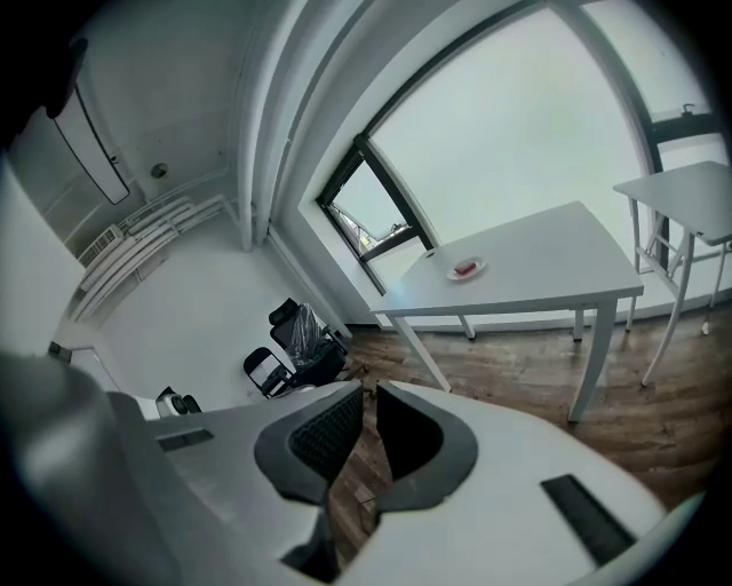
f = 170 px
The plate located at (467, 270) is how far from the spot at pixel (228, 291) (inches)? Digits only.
103.3
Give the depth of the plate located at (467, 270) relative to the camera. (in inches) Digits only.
21.5
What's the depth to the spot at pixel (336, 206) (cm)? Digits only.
182.6
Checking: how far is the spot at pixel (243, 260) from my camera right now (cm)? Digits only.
207.7
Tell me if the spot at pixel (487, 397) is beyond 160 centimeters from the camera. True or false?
False.
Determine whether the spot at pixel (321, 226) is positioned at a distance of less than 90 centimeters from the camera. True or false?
False.
